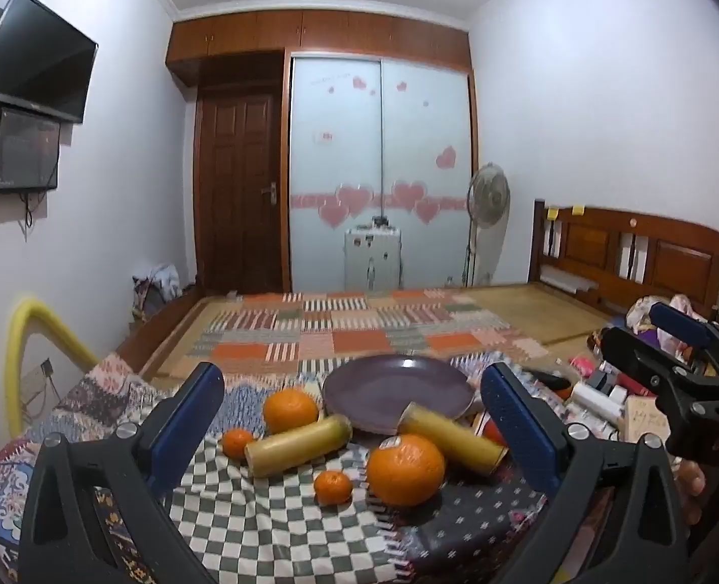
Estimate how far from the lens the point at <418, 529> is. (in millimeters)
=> 196 millimeters.
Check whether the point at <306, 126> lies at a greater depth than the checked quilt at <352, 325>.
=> Yep.
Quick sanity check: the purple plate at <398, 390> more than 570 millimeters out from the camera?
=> Nope.
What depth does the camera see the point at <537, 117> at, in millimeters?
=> 1478 millimeters.
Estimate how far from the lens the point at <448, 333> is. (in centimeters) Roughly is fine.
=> 106 centimeters.
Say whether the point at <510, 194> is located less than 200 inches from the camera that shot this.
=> Yep.
